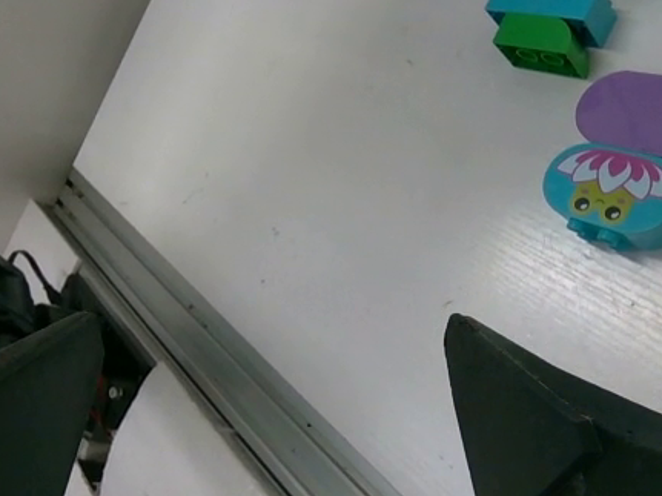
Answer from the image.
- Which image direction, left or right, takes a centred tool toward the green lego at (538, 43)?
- Right.
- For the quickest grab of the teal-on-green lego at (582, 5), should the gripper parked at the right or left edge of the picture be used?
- Right.
